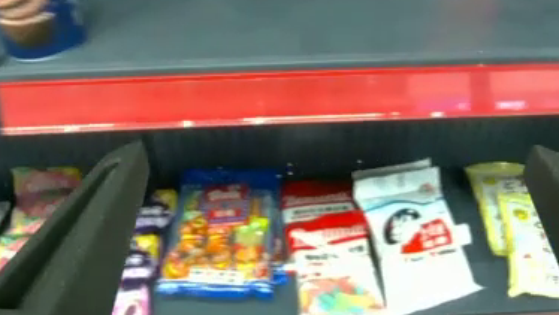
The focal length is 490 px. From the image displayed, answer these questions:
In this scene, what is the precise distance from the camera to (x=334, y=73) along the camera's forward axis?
381 mm

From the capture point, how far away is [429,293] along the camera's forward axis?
678 mm

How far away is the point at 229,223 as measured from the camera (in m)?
0.755

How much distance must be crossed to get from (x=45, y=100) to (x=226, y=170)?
45.2 centimetres

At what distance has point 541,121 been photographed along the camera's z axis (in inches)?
31.73

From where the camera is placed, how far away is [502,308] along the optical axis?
67.1 centimetres

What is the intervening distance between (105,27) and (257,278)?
394mm

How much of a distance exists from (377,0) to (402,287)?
404 millimetres

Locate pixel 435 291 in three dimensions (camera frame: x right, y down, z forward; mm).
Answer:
(222, 191, 679)

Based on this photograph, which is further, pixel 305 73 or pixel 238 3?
pixel 238 3

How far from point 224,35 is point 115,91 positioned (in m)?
0.105

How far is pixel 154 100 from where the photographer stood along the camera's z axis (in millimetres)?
390

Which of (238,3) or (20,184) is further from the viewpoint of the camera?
(20,184)

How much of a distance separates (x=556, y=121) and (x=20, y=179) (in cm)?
90.9

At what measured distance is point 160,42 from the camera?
42.1 centimetres

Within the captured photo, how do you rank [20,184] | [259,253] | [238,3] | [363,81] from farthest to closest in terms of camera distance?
[20,184] > [259,253] > [238,3] > [363,81]

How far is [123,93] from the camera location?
1.274ft

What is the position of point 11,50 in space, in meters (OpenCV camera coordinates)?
(-0.214, -0.085, 0.407)

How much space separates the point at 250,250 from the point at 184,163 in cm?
20.7

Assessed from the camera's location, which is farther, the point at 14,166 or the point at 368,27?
the point at 14,166

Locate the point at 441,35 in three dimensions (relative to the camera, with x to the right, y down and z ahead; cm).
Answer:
(13.7, -10.3, 41.4)

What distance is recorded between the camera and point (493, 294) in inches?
26.99

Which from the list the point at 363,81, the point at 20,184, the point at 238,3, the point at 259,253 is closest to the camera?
the point at 363,81
